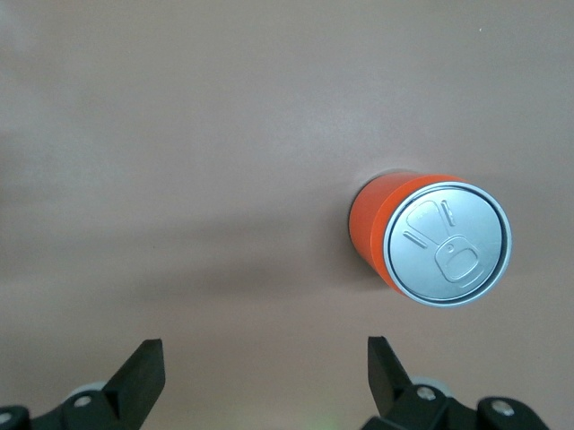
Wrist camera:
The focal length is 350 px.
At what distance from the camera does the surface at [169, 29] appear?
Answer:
59.1 centimetres
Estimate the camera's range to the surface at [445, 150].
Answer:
61.6 centimetres
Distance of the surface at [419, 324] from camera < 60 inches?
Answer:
yes
